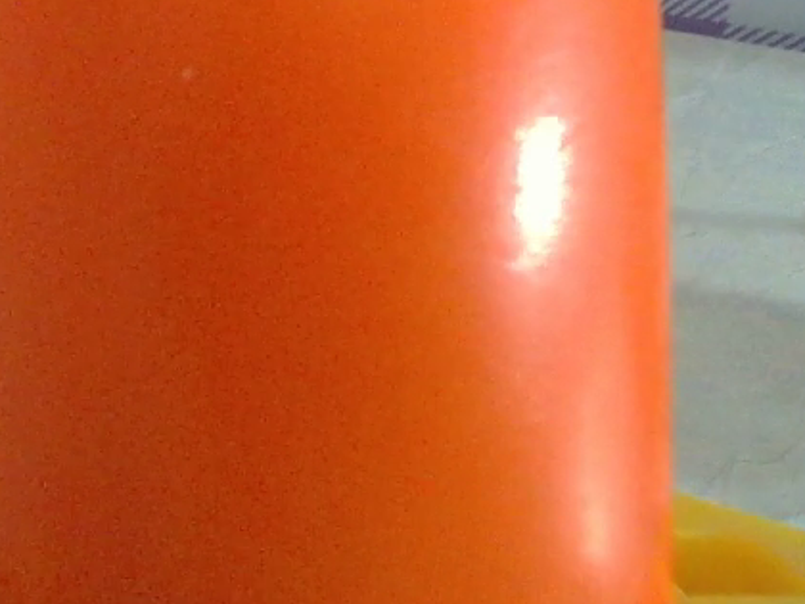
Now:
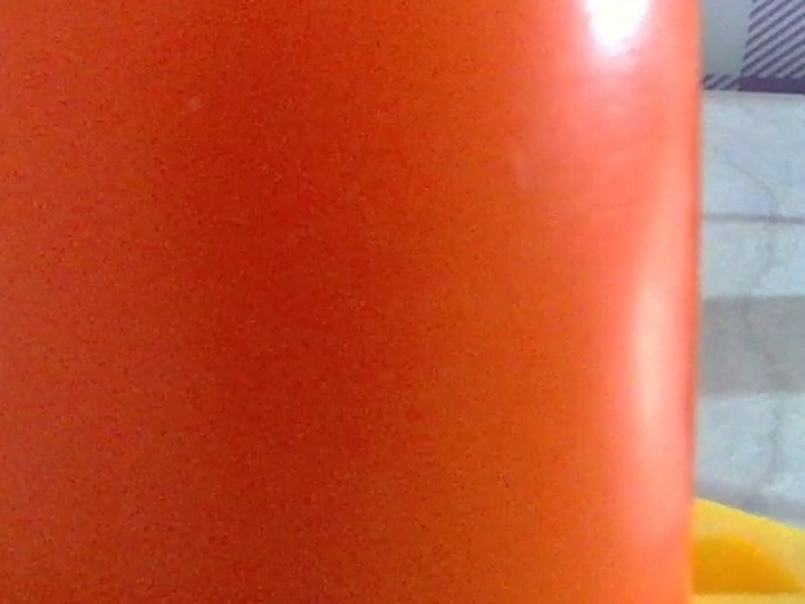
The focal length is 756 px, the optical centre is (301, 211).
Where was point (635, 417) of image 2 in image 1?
moved
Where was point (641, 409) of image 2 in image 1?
moved
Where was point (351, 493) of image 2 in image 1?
moved
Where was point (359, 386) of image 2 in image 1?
moved
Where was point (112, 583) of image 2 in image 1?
moved
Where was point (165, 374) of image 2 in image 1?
moved
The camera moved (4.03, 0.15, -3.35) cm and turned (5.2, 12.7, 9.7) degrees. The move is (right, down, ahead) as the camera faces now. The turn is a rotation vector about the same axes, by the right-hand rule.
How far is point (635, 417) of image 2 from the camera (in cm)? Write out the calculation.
In image 1: it moved, so can't triangulate
Depth: about 4.8 cm
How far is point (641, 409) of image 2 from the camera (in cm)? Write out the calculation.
In image 1: it moved, so can't triangulate
Depth: about 4.8 cm
